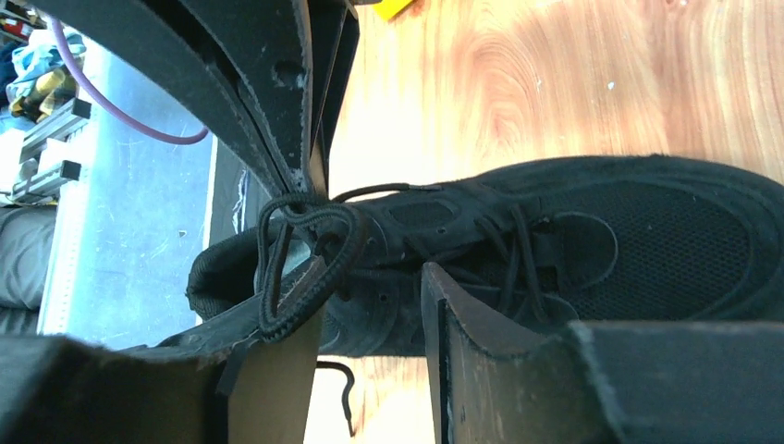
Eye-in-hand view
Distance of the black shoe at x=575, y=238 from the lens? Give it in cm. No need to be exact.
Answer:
15 centimeters
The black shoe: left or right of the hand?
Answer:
Right
